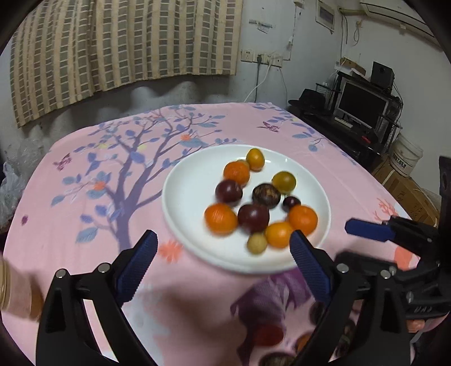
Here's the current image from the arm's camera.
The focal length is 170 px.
**Question:** Could the gripper sweep through the whole left half of the photo and hit the part of the pink cloth at (x=84, y=174)?
A: no B: yes
**Answer:** B: yes

**Question:** Which direction, right or left, would you tug the pink cloth at (x=84, y=174) to get it farther from the middle of the image?
A: right B: left
**Answer:** B: left

